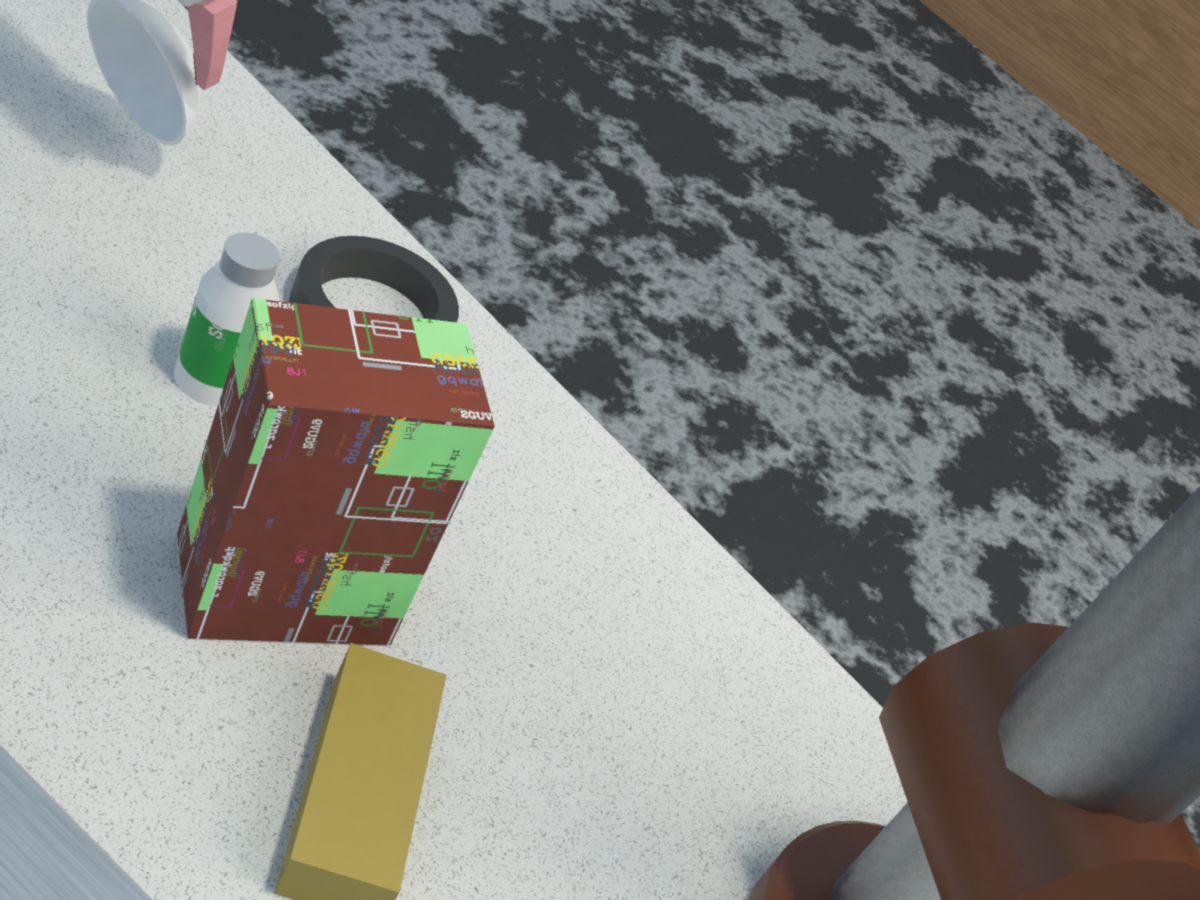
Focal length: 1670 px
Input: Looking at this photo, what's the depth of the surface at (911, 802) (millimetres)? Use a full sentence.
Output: The camera sees the surface at (911, 802) at a depth of 742 millimeters.
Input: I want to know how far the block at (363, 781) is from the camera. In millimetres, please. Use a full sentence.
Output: The distance from the camera to the block at (363, 781) is 775 millimeters.
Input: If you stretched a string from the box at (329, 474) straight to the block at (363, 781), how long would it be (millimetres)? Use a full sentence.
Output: The 3D distance between the box at (329, 474) and the block at (363, 781) comes to 143 millimeters.
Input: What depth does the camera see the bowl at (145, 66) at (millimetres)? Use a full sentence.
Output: The bowl at (145, 66) appears at a camera distance of 1066 millimeters.
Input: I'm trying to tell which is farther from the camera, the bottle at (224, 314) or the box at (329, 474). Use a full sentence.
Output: Ranking the bottle at (224, 314) and the box at (329, 474) by depth, the farther comes out as the bottle.
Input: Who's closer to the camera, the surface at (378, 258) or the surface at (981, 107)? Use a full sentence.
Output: From the camera's viewpoint, the closer of the surface at (378, 258) and the surface at (981, 107) is the surface at (378, 258).
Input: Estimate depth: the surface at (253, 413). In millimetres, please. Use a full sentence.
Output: The depth of the surface at (253, 413) is 746 millimeters.
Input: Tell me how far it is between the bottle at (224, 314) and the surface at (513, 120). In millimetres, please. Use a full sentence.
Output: The distance from the bottle at (224, 314) to the surface at (513, 120) is 1795 millimeters.
